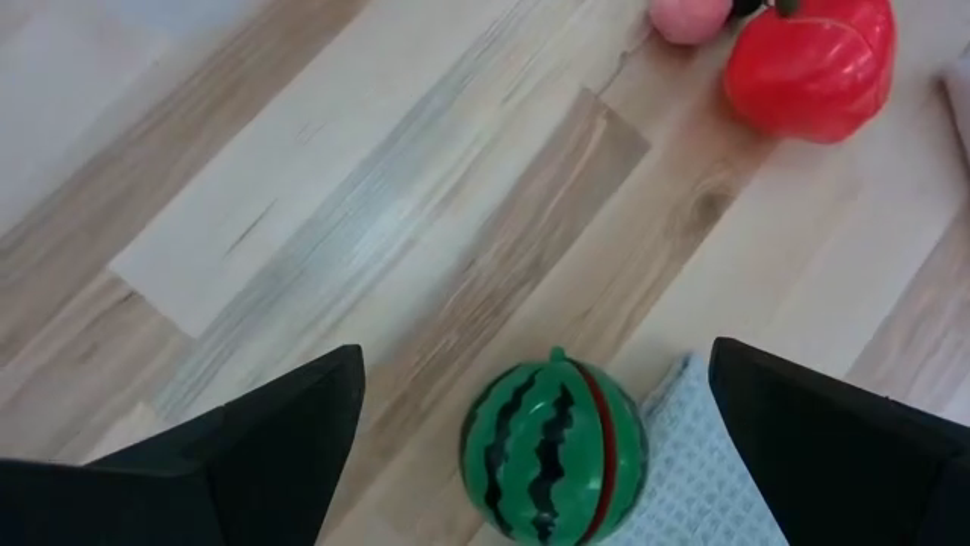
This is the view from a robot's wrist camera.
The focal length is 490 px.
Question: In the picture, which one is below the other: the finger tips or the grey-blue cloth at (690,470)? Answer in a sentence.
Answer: The grey-blue cloth at (690,470) appears below the finger tips in the picture.

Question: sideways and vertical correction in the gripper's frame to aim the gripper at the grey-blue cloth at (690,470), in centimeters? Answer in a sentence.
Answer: Aligning the claw with the grey-blue cloth at (690,470) in the end effector's frame takes 7.2 centimeters right and 8.7 centimeters down.

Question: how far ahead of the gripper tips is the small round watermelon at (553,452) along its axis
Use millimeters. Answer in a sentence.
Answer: The fingertips would come level with the small round watermelon at (553,452) after a forward move of 28 millimeters.

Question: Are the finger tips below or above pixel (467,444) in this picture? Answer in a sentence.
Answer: The finger tips appear above pixel (467,444) in the picture.

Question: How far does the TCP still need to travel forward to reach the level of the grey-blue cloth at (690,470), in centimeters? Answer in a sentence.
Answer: The grey-blue cloth at (690,470) lies ahead of the gripper tips, along the gripper axis, by 6.5 centimeters.

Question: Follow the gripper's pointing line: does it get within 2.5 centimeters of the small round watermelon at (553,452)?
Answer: no

